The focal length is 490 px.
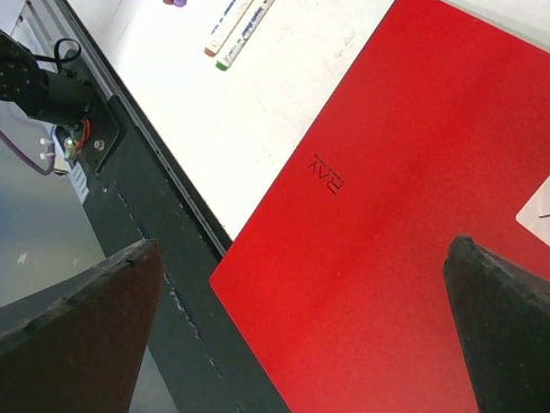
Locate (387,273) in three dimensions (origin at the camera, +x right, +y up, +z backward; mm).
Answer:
(80, -47, -340)

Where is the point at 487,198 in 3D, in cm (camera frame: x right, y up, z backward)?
(13.4, 0.5, -29.8)

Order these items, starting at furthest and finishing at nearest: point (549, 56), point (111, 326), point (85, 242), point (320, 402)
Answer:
point (85, 242)
point (320, 402)
point (549, 56)
point (111, 326)

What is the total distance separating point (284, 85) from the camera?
0.436m

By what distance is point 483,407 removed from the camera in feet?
0.384

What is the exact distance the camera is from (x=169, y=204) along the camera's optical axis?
0.517 meters

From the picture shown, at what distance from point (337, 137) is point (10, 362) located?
0.332 meters

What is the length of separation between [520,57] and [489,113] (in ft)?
0.130

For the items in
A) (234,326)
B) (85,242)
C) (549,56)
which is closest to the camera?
(549,56)

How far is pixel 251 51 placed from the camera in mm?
468

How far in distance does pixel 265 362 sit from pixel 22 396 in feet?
1.098

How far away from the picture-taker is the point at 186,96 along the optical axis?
1.707 feet

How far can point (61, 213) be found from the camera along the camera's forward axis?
0.656 m

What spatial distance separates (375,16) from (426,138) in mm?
119

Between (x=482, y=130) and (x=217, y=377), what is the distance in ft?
1.005

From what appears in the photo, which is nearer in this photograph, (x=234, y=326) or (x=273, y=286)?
(x=273, y=286)

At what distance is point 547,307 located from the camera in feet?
0.287

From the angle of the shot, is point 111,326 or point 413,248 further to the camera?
point 413,248

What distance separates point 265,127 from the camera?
44.3 cm

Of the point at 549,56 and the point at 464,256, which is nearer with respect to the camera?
the point at 464,256

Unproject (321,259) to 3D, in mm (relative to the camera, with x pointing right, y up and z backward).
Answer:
(37, -41, -379)

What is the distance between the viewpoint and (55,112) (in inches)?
23.90

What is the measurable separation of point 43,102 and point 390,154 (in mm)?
437
